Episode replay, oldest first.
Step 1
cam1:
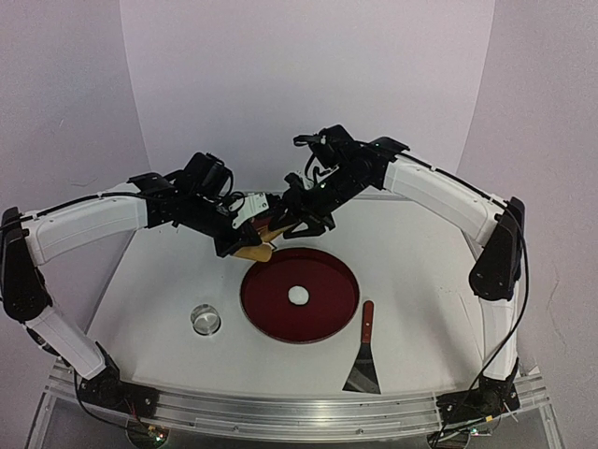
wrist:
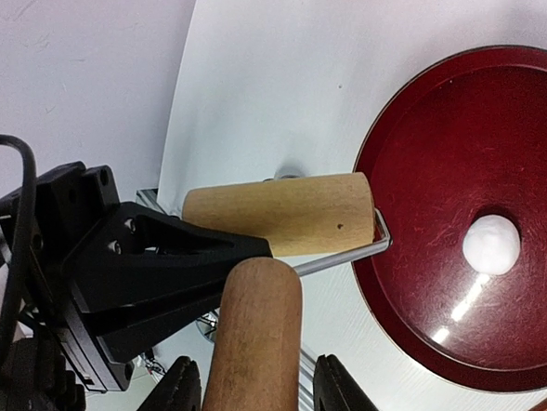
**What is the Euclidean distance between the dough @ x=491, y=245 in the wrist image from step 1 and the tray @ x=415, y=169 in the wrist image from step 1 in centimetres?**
10.1 centimeters

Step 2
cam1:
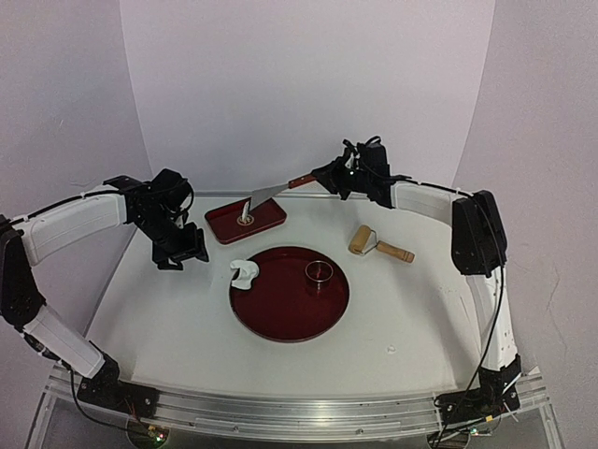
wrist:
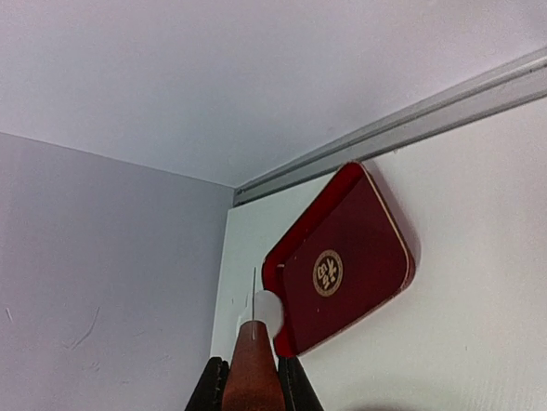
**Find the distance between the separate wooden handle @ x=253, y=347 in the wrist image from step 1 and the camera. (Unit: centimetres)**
8.3 centimeters

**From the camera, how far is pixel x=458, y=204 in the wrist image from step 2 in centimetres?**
24.7 centimeters

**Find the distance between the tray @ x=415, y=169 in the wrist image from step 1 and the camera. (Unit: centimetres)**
28.0 centimeters

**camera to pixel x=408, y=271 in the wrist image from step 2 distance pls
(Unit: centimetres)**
26.1 centimeters

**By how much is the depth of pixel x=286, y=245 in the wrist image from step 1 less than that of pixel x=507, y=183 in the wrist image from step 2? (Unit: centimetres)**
5.1 centimeters

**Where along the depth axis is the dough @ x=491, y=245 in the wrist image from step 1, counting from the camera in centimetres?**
21.3 centimeters

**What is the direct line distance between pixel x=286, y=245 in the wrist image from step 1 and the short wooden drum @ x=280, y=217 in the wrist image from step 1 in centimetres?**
1.5 centimeters

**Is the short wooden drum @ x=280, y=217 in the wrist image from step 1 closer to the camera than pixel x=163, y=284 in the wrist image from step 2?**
yes

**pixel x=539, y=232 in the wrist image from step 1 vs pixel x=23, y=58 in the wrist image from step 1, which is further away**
pixel x=23, y=58 in the wrist image from step 1

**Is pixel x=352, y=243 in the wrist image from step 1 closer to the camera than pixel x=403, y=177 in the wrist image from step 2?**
yes

